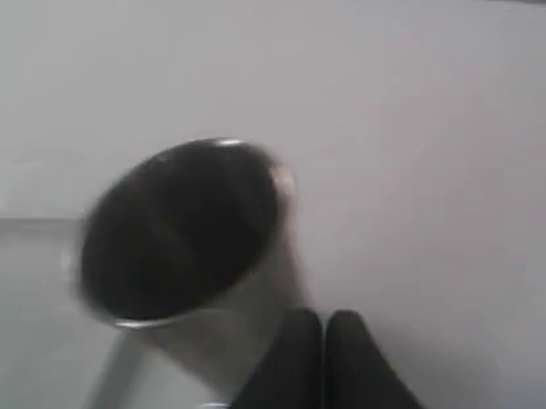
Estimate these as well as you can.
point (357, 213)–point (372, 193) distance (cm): 1.5
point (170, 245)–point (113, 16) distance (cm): 34.3
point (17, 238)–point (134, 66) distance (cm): 16.7
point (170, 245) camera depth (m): 0.299
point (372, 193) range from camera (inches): 13.7
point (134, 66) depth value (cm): 51.1
